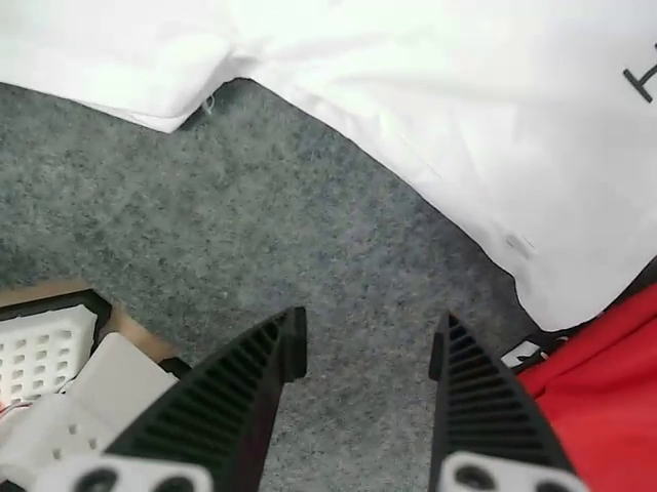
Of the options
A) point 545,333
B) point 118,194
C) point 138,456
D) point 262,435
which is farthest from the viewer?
point 545,333

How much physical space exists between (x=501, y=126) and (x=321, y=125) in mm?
78

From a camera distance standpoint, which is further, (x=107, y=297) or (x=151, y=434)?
(x=107, y=297)

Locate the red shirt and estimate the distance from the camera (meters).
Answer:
(607,388), 0.210 meters

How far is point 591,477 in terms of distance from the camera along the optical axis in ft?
0.692

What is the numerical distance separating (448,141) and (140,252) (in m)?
0.151

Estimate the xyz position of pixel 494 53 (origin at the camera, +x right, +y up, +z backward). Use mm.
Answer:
(65, 80, -194)

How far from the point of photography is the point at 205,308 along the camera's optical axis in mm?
233

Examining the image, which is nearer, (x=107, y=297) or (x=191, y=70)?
(x=191, y=70)

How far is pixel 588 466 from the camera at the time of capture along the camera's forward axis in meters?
0.211

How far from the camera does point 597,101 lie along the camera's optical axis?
197mm

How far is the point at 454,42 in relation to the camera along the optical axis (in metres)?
0.191

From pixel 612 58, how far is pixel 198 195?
0.611ft

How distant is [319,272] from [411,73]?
100mm

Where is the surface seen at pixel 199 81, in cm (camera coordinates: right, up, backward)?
(-5.4, 6.5, -18.2)

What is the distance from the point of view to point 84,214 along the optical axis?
211mm

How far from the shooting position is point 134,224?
214 mm

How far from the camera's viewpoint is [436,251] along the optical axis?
0.228 meters
